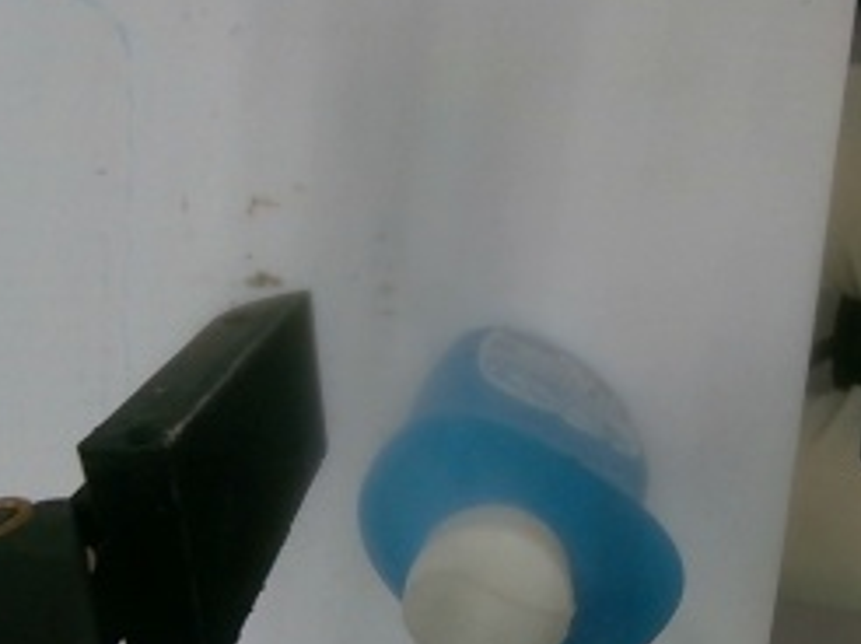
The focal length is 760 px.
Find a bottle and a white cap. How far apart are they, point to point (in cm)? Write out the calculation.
Bottle: at (526, 558), depth ≈ 14.5 cm
White cap: at (488, 593), depth ≈ 14.0 cm
Gap across the image ≈ 0.9 cm
Depth gap = 14.5 − 14.0 = 0.5 cm
Straight-line distance = √(gap across the image² + depth gap²) = √(0.9² + 0.5²) = 1.0 cm
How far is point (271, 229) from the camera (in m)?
0.329
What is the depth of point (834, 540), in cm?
44.4
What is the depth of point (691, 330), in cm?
32.6
